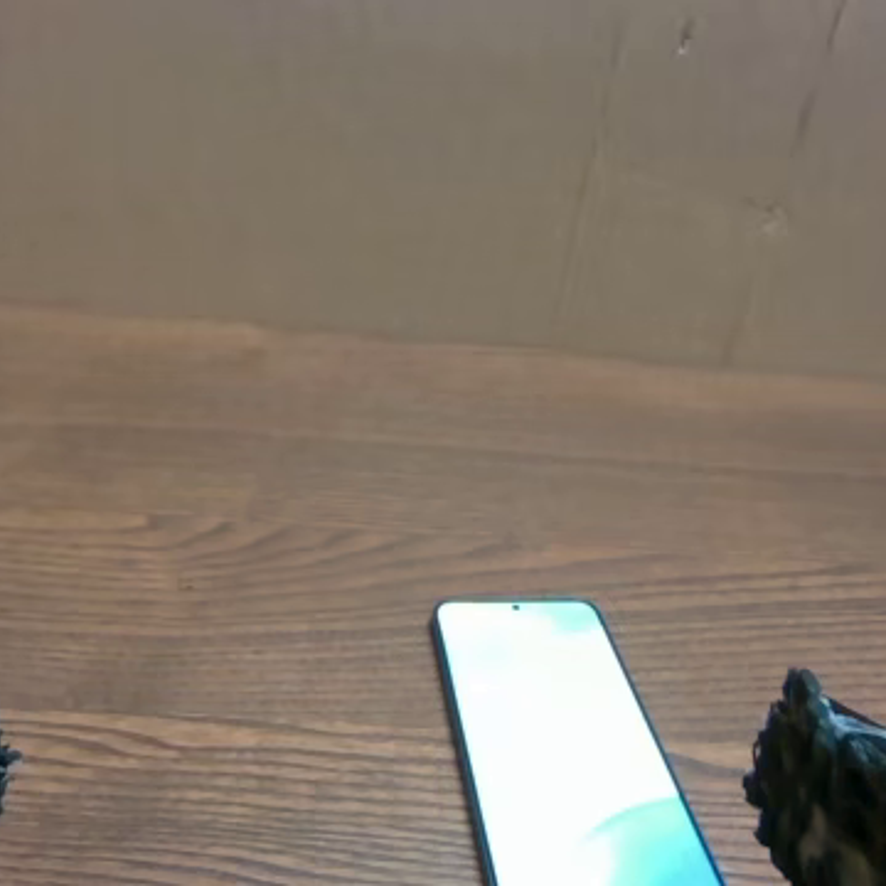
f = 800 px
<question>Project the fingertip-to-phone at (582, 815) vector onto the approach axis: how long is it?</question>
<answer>117 mm or so.</answer>
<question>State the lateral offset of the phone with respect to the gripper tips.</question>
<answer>About 64 mm to the right.</answer>
